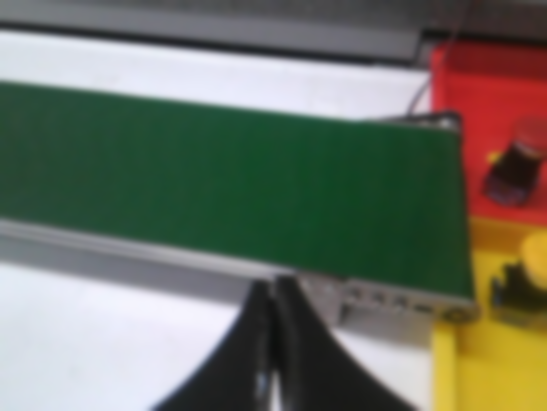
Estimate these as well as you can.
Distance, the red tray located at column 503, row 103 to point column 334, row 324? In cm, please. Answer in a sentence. My estimate is 32 cm.
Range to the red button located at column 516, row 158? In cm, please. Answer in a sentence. It's 34 cm away.
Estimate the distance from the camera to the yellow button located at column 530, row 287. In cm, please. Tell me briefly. Approximately 27 cm.
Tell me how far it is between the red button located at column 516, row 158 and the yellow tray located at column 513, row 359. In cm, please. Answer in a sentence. It's about 15 cm.
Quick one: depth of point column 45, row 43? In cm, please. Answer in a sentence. Its depth is about 59 cm.
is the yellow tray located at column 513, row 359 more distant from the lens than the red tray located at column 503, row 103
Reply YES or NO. NO
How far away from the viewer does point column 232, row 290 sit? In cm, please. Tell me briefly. Roughly 34 cm.
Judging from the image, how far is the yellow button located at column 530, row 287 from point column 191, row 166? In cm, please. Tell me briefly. Best guess: 25 cm.
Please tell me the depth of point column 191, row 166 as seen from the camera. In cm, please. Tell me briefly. Approximately 33 cm.
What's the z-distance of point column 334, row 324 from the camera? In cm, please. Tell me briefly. About 31 cm from the camera.
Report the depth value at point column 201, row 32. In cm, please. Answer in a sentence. That's 55 cm.
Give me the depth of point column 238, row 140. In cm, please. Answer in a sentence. It's 35 cm away.
